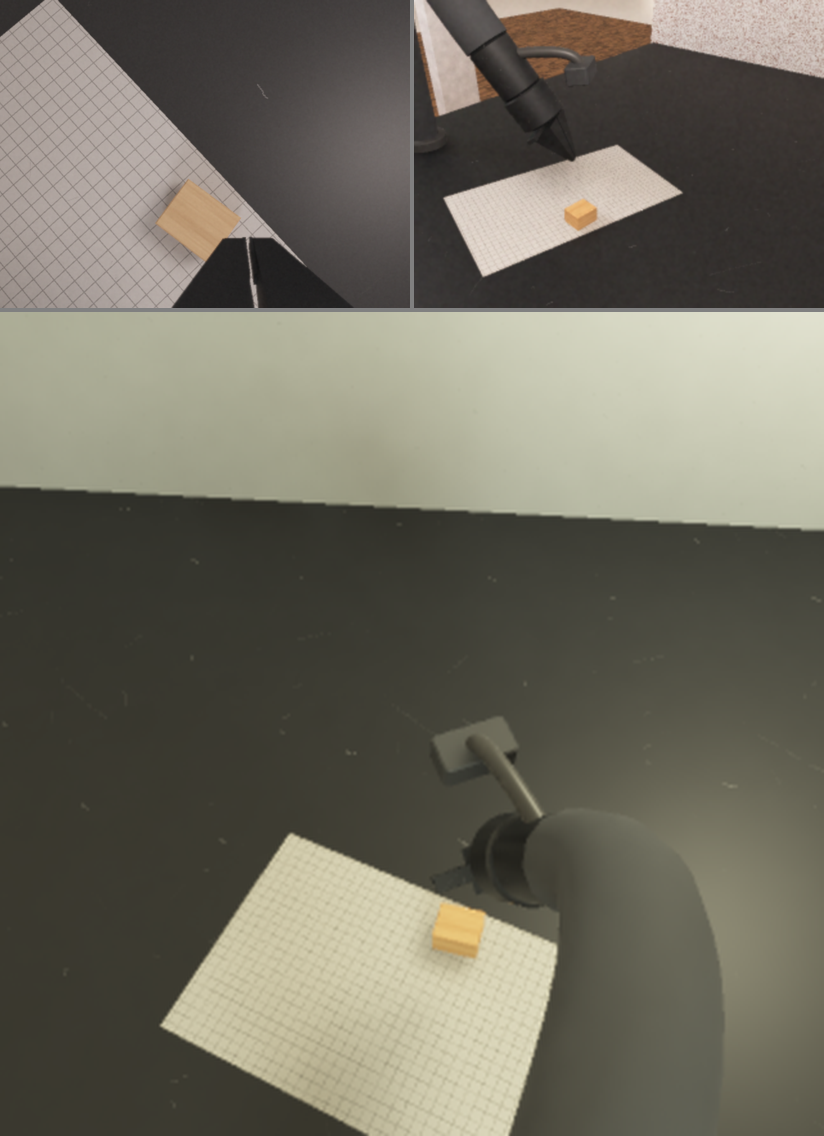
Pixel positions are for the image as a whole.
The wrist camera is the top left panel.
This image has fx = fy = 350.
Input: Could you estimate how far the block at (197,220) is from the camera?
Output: 21.5 centimetres
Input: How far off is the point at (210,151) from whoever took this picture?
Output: 24.9 centimetres
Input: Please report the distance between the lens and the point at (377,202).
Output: 23.9 centimetres
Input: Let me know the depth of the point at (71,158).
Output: 25.1 centimetres
